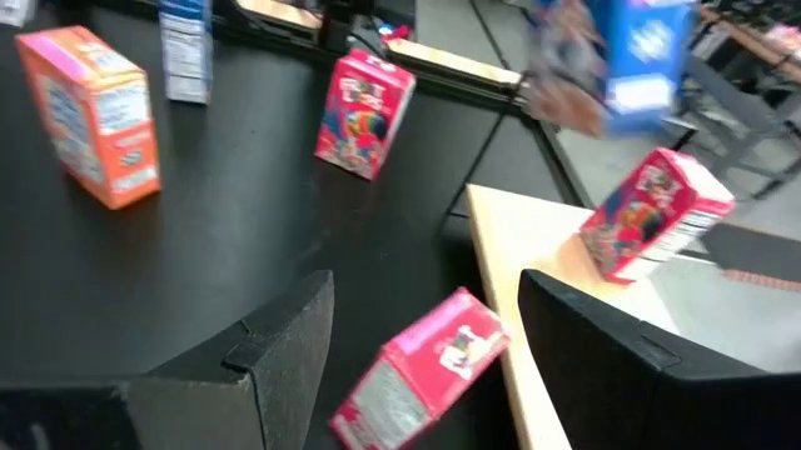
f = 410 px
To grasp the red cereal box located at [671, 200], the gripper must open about 81 mm.
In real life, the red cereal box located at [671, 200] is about 133 mm long.
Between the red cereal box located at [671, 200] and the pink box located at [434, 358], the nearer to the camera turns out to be the pink box.
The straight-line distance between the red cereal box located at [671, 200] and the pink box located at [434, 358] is 287 mm.
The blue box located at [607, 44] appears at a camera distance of 208 mm.
